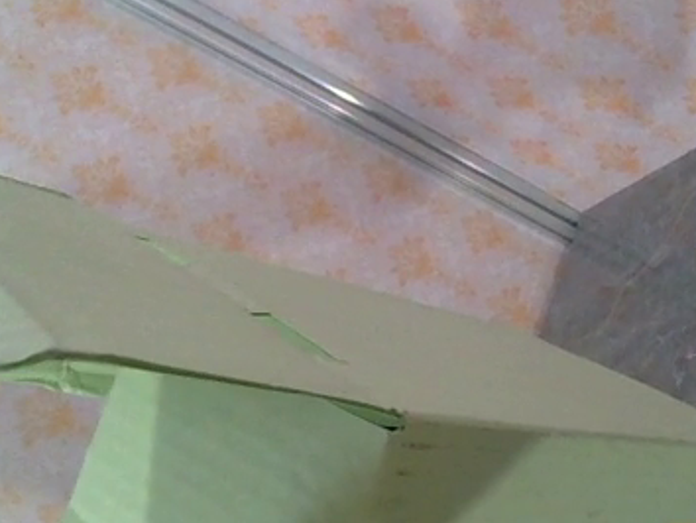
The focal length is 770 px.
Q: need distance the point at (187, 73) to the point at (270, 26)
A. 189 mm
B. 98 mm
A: B
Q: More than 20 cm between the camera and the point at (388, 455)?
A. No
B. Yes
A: A
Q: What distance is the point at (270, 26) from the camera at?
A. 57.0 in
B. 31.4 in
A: B
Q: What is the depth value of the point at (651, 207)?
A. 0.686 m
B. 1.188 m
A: A
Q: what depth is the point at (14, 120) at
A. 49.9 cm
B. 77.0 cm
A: B
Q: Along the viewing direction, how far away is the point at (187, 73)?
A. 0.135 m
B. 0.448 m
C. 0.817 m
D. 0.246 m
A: C
